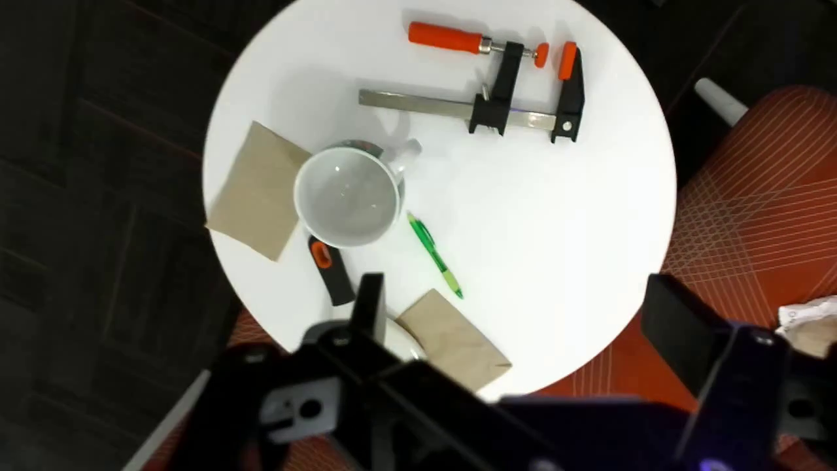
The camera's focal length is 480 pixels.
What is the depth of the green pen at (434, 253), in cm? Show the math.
Actual span ~ 14.1 cm
Endpoints: (409, 212), (462, 297)
Span in pixels = sqrt((462 - 409)**2 + (297 - 212)**2) = 100 px
Distance = focal length * actual span / span in pixels = 480 * 14.1 / 100 = 67.7 cm
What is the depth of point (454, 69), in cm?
54.1
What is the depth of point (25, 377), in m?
1.766
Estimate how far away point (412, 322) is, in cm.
68.5
